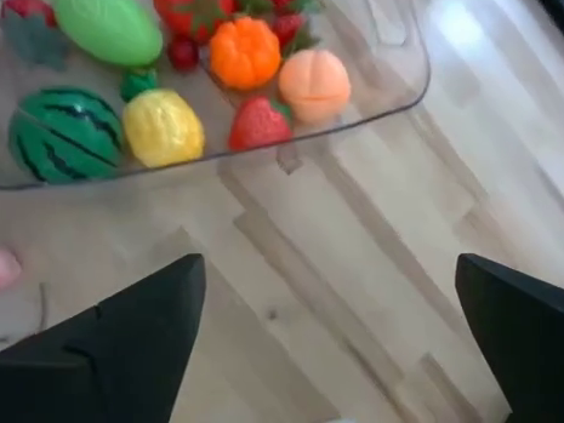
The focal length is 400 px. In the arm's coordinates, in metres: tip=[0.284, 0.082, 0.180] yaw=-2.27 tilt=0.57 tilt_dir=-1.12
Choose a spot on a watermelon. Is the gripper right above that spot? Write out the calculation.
Watermelon: at (63, 131)
Spot straight below the gripper: (255, 269)
Gap right in the image ≈ -0.115 m
Gap up in the image ≈ 0.075 m
Image right, in the arm's axes = (cos(yaw), sin(yaw)) = (cos(-2.27), sin(-2.27)) = (-0.644, -0.765)
Image up, in the arm's axes = (-sin(yaw), cos(yaw)) = (0.765, -0.644)
Move = gap right × image right + gap up × image up = -0.115 × (-0.644, -0.765) + 0.075 × (0.765, -0.644) = (0.131, 0.040) m
New position = tip + move = (0.284, 0.082) + (0.131, 0.040) = (0.415, 0.122) m
Distance to move = √(0.131² + 0.040²) = 0.137 m
Lined up (within 0.02 m)? 0.137 ≥ 0.02, so no
